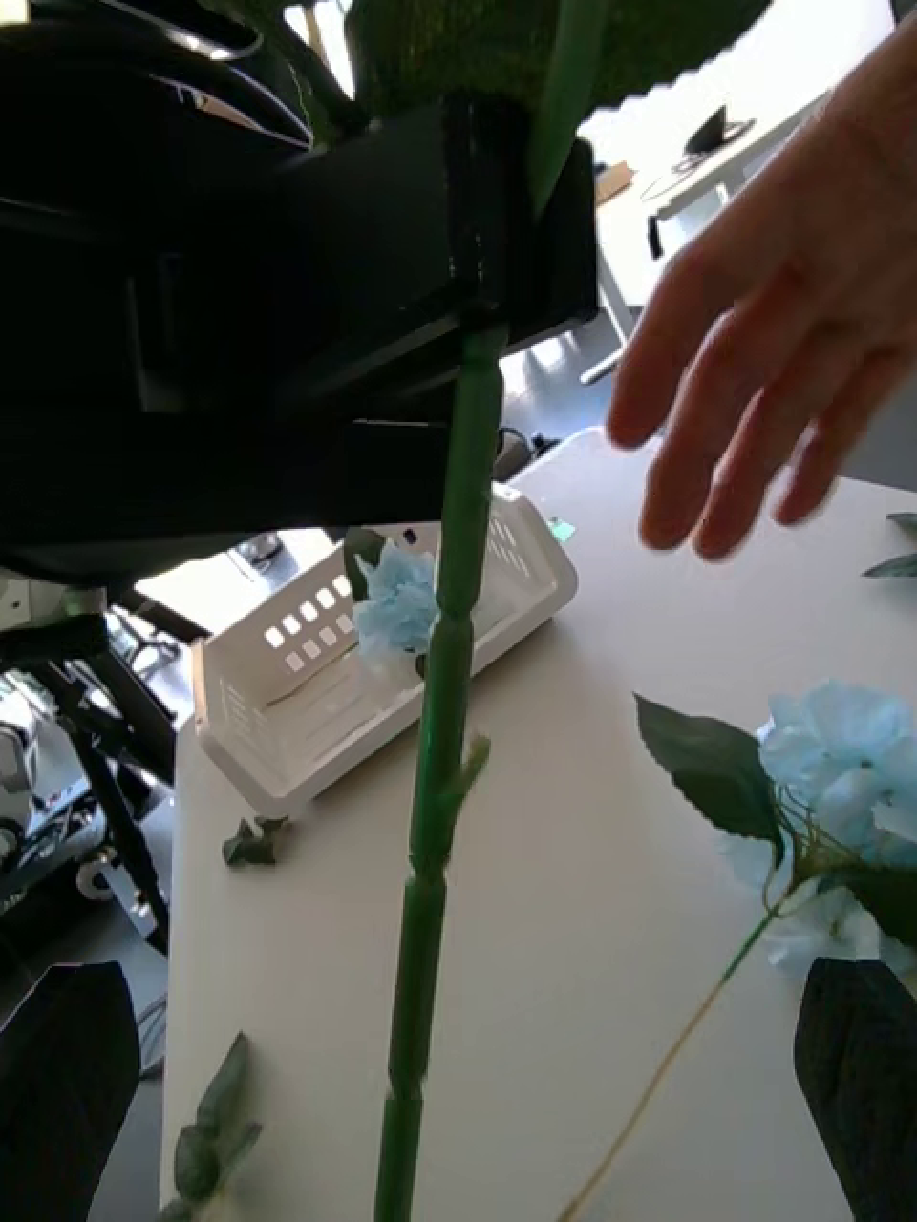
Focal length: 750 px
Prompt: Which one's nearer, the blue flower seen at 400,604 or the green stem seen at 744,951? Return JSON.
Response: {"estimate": "green stem"}

